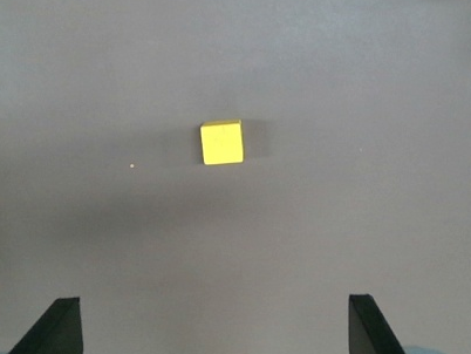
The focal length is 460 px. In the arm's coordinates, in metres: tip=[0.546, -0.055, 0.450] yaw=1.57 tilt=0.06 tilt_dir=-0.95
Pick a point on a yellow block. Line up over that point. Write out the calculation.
Yellow block: pixel (222, 142)
Where the gripper would land: (249, 133)
Offset right in the picture ≈ -0.034 m
Offset up in the picture ≈ -0.004 m
Picture right, in the arm's axes = (cos(yaw), sin(yaw)) = (cos(1.57), sin(1.57)) = (0.001, 1.000)
Picture up, in the arm's axes = (-sin(yaw), cos(yaw)) = (-1.000, 0.001)
Move = offset right × picture right + offset up × picture up = -0.034 × (0.001, 1.000) + (-0.004) × (-1.000, 0.001) = (0.004, -0.034) m
Goal = tip + move = (0.546, -0.055) + (0.004, -0.034) = (0.550, -0.089) m
Length of the move = √(0.004² + (-0.034)²) = 0.034 m
Lined up before the move (within 0.02 m)? 0.034 ≥ 0.02, so no
